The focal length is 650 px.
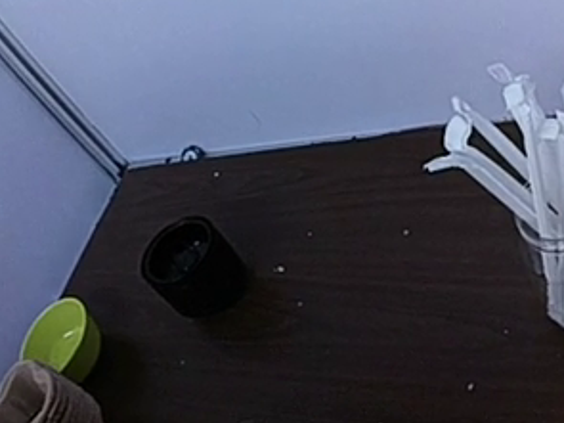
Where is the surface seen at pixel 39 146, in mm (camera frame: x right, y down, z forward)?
(-361, -92, 914)

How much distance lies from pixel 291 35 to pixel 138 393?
41.1cm

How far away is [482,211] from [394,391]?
0.19 m

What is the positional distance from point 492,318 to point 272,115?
399 millimetres

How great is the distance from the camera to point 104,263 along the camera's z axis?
2.791 feet

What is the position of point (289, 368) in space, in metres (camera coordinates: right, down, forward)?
(0.005, 0.143, 0.584)

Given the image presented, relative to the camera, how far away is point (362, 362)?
54.7 cm

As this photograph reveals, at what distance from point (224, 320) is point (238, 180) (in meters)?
0.20

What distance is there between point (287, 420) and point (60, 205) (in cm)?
55.0

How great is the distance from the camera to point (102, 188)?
100.9 cm

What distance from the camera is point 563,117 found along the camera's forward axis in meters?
0.32

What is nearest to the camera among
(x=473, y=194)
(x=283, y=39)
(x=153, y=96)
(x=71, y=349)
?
(x=473, y=194)

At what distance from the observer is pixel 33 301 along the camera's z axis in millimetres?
895

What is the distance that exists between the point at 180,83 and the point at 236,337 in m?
0.34

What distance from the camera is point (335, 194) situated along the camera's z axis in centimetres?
69.7

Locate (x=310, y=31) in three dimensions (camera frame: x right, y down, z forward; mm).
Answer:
(27, -187, 660)

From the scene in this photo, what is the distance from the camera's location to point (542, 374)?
453 millimetres

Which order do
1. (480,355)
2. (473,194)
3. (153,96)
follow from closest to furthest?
(480,355)
(473,194)
(153,96)

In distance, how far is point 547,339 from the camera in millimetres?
467

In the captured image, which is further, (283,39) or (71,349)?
(71,349)

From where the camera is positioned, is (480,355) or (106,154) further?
(106,154)

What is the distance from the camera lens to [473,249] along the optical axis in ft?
1.83

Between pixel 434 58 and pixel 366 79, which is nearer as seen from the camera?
pixel 434 58
